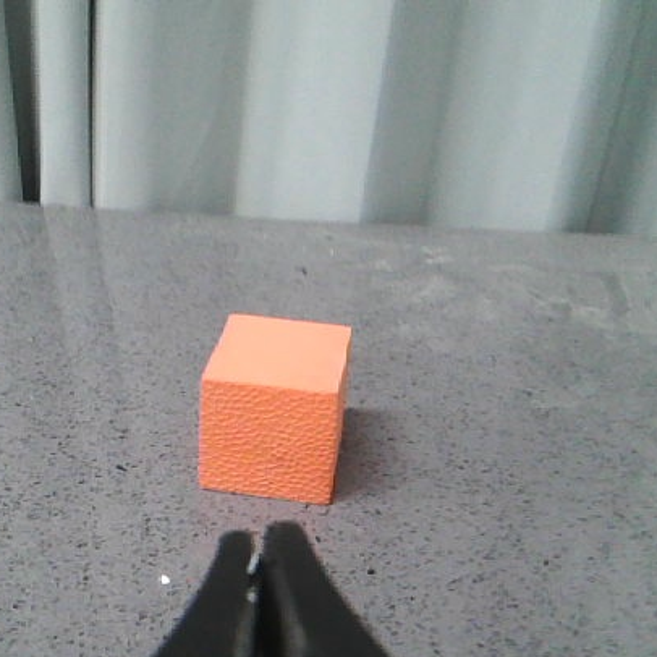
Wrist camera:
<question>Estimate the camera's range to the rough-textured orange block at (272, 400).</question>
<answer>Maybe 0.333 meters.</answer>
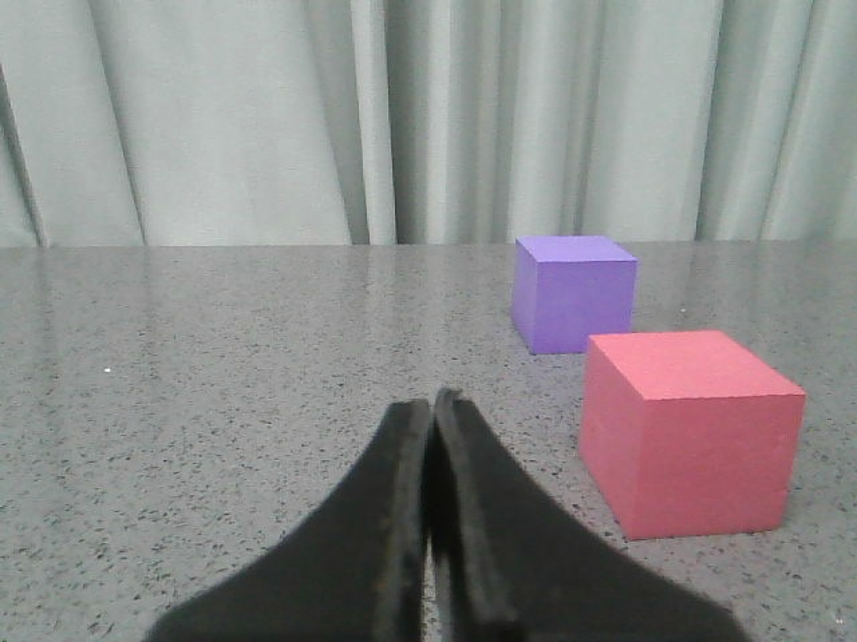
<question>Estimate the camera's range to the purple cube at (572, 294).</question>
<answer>Maybe 0.392 meters.</answer>
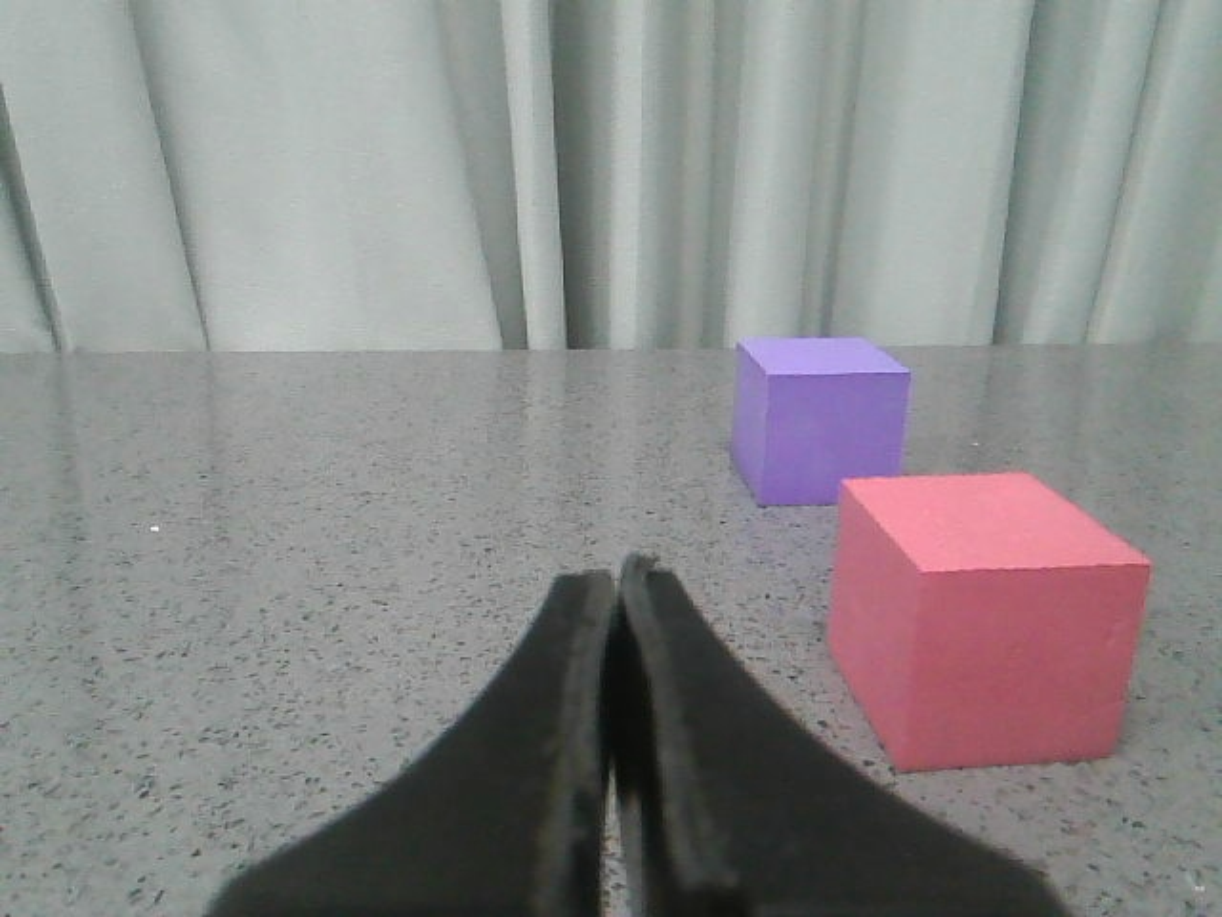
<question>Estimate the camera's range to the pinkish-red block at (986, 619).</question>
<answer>Maybe 0.233 meters.</answer>
